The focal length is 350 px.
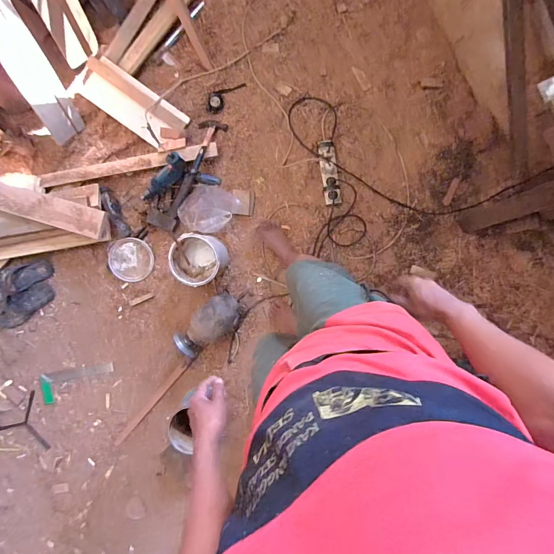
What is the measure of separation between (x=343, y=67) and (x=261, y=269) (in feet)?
2.971

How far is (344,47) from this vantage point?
1.427 metres

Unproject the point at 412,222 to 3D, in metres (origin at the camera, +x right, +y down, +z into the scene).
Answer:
(0.541, -0.223, 1.415)

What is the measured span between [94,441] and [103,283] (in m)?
0.703

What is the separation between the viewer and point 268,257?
4.685 feet

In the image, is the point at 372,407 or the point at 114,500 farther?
the point at 114,500

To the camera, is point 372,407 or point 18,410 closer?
point 372,407

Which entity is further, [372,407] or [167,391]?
[167,391]

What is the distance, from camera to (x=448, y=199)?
55.29 inches

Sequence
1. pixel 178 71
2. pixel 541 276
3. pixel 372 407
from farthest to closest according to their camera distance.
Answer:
pixel 178 71 > pixel 541 276 > pixel 372 407

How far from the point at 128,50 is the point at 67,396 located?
60.10 inches

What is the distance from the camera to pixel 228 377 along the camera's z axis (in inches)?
58.35

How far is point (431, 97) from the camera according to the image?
1.443m

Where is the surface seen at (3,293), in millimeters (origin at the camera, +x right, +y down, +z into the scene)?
(-1198, 70, 1471)

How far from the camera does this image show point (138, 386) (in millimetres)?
1514

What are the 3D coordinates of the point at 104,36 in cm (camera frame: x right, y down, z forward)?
(-73.1, -101.7, 140.6)

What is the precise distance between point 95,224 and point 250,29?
101.5cm

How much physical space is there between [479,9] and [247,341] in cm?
145.5

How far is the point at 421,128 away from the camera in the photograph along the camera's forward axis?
1.447 metres

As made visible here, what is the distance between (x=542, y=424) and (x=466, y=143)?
4.406 feet

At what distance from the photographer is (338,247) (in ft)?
4.646

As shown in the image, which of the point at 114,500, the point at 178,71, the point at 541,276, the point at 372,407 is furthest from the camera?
the point at 114,500

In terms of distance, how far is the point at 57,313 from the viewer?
1496 millimetres
